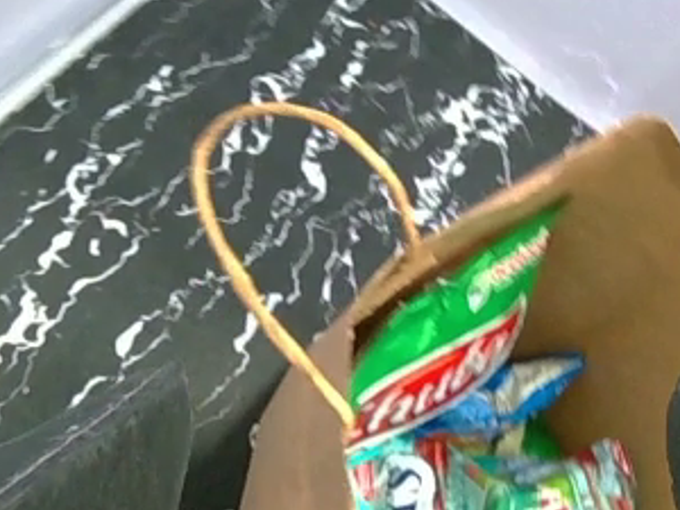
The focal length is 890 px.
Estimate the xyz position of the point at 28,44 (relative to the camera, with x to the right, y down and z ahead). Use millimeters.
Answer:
(-204, -139, 615)

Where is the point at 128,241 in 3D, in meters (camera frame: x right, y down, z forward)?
(-0.134, -0.008, 0.587)

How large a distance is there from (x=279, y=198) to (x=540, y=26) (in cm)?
30.6

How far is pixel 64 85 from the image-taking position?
62.3 centimetres

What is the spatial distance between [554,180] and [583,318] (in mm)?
118

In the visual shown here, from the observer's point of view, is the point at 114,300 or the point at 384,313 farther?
the point at 114,300

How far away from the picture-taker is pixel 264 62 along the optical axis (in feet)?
2.275

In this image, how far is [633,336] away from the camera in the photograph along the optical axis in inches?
17.82

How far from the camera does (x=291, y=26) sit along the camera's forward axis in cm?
72.0

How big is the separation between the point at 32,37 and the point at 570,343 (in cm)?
40.3

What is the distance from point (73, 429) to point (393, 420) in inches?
12.02

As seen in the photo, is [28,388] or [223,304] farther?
[223,304]

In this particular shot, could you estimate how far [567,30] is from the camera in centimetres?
76.9

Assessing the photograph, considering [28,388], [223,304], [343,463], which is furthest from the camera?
[223,304]

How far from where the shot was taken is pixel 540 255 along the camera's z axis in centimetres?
43.0

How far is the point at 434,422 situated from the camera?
1.473ft

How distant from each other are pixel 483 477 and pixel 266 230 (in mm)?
264

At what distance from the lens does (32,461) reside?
107 millimetres

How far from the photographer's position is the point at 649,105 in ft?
2.552

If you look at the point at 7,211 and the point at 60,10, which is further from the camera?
the point at 60,10

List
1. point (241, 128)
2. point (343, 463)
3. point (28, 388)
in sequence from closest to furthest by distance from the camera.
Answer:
point (343, 463) → point (28, 388) → point (241, 128)

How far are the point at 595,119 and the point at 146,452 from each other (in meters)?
0.732

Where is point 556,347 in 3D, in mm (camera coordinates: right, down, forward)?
(125, 53, 500)
